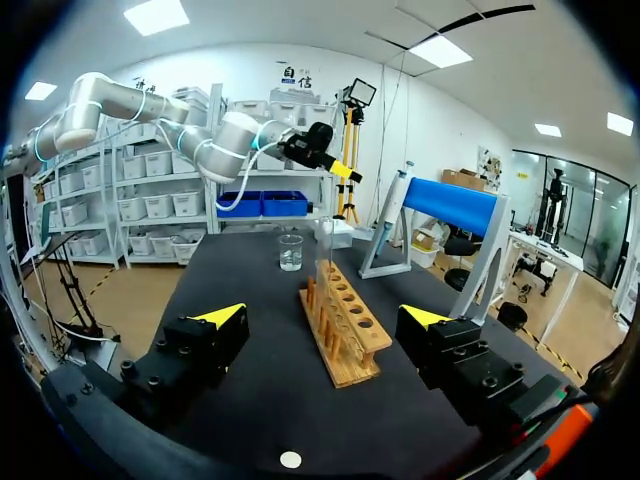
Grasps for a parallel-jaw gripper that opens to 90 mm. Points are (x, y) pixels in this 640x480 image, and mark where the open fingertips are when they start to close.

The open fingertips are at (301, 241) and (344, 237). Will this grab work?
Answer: Yes

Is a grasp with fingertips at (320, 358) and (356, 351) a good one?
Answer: No

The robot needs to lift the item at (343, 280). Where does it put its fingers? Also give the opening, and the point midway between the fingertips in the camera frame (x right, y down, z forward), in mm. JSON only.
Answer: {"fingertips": [[308, 239], [338, 237]], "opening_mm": 43, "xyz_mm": [-1, 6, 286]}

